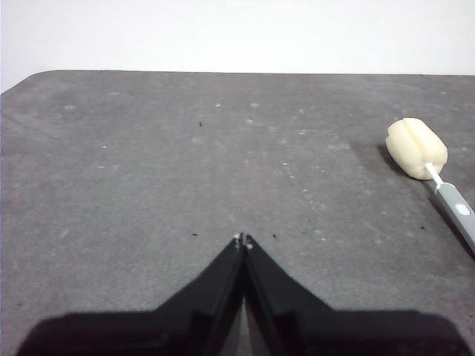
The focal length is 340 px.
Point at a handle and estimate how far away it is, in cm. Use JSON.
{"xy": [462, 215], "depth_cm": 31.4}
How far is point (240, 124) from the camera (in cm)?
50.0
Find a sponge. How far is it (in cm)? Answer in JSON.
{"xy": [413, 144], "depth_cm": 38.1}
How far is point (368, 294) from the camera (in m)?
0.253
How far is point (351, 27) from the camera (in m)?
0.669
